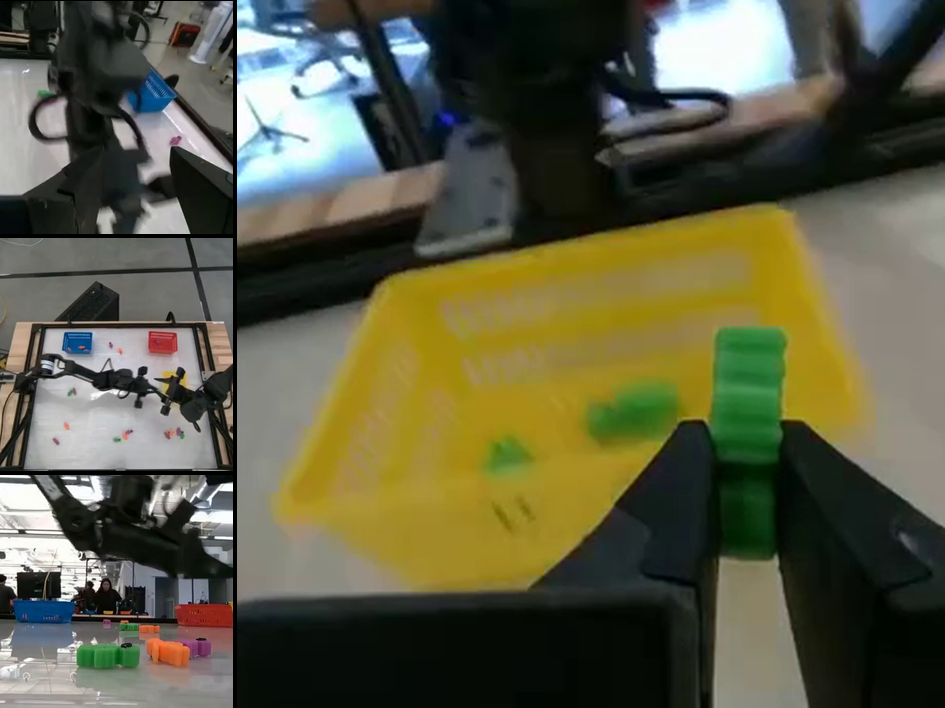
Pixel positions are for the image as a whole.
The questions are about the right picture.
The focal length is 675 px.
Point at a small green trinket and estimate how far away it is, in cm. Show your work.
Position in the image: (744, 410)
Edge pixels: (738, 556), (750, 327)
Size in pixels = sqrt((750 - 738)^2 + (556 - 327)^2) = 229 px
Actual size: about 3.4 cm
Distance from the camera = focal length * actual size / size in pixels = 675 * 3.4 / 229 = 10.0 cm
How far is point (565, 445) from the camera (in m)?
0.26
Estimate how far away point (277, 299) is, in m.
0.38
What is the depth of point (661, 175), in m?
0.43
